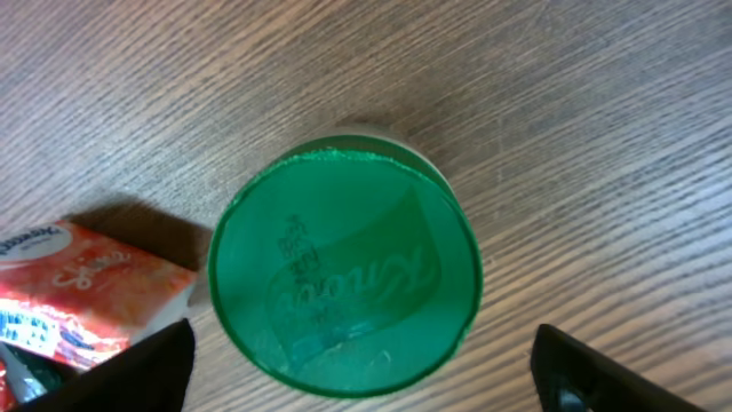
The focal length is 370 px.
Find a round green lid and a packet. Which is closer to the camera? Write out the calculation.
Round green lid: at (347, 272), depth ~ 9.0 cm
Packet: at (93, 293), depth ~ 14.0 cm
Depths: 9.0 < 14.0
Closer to the camera: round green lid
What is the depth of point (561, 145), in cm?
15.6
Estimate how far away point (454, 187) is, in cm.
16.3
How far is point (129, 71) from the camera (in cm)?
15.9
